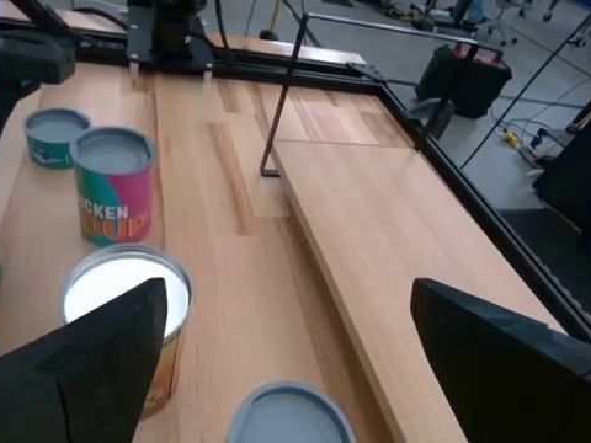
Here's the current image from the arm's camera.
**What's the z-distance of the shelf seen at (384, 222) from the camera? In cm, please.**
39.7

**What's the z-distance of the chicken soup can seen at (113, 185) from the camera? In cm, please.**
29.5

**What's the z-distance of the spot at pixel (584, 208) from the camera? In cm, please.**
220.6

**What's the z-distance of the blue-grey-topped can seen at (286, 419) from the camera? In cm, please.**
19.9

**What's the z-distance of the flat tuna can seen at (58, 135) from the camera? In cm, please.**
38.1

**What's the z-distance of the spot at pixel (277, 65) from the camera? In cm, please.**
67.6

